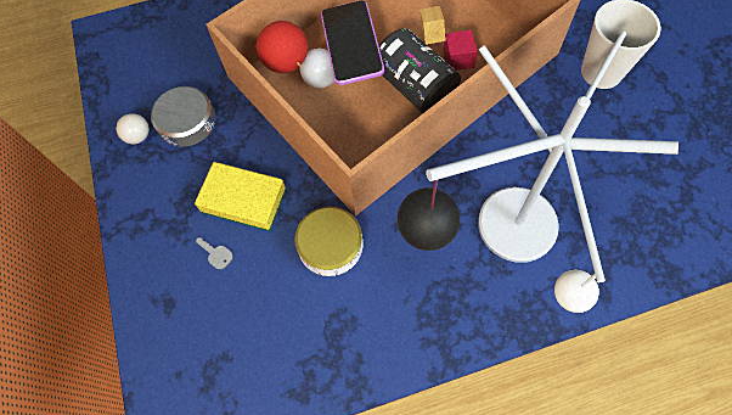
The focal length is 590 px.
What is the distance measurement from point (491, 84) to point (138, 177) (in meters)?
0.504

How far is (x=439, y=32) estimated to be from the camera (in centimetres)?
80.4

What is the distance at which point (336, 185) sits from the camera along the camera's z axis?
30.13 inches

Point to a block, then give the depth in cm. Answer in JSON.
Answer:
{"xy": [460, 50], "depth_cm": 83.6}

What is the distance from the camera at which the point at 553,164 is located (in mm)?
601

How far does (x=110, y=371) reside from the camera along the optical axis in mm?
1255

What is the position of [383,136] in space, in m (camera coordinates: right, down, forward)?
(0.025, -0.101, 0.832)

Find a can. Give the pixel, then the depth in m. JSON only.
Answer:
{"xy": [416, 69], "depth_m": 0.789}

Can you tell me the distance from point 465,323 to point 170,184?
0.439 meters

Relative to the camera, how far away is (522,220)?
0.745 meters

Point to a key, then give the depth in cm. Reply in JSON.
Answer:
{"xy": [217, 254], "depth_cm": 77.3}

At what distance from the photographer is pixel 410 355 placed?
28.25 inches

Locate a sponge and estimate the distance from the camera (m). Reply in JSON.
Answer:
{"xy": [241, 196], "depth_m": 0.773}

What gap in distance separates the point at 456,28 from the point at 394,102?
0.166 m

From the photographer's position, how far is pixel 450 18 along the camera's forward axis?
90.9 centimetres

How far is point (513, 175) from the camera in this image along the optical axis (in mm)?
804

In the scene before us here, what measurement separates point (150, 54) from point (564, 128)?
65.7 cm

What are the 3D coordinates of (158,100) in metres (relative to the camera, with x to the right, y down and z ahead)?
(-0.293, -0.152, 0.832)
